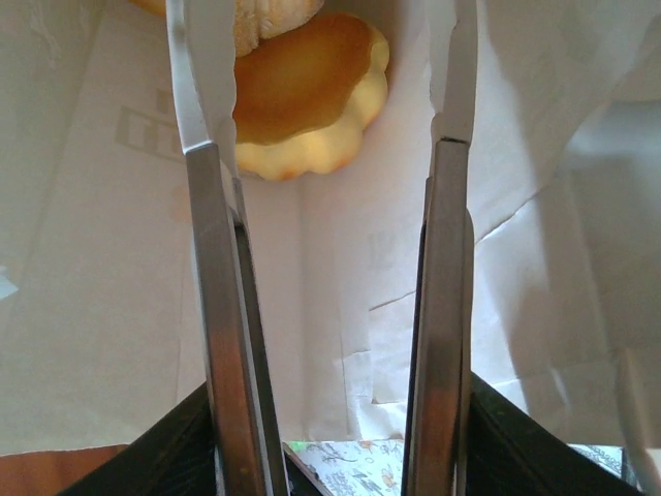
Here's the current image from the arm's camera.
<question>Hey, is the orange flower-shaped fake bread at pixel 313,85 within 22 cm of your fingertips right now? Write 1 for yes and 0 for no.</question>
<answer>1</answer>
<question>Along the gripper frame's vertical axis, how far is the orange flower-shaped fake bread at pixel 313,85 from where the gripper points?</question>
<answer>up: 5.8 cm</answer>
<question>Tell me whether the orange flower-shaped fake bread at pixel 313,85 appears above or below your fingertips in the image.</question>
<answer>above</answer>
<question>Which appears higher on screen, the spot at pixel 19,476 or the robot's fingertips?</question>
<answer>the robot's fingertips</answer>
